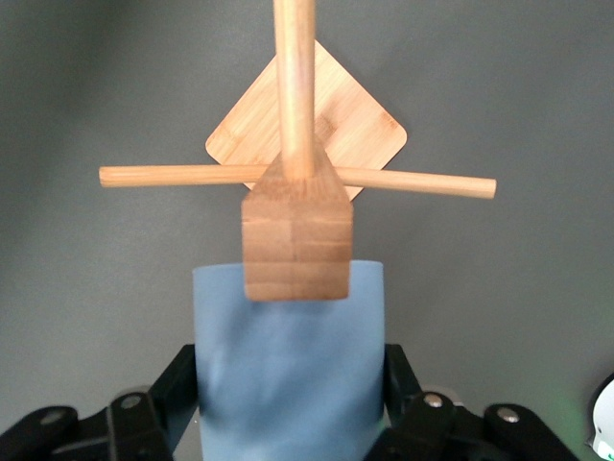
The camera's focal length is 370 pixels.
<question>Estimate depth: the point at 288,375. Report lengths in mm.</question>
<answer>117 mm</answer>
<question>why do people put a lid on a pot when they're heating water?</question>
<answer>a lid keeps the heat in so the water boils faster.</answer>
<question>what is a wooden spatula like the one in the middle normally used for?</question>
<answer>it's normally used for stirring, flipping or scraping food while cooking.</answer>
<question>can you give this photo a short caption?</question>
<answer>wooden pieces above a blue object</answer>
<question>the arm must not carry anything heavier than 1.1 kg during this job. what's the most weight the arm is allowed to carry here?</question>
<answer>the arm can carry at most 1.1 kg.</answer>
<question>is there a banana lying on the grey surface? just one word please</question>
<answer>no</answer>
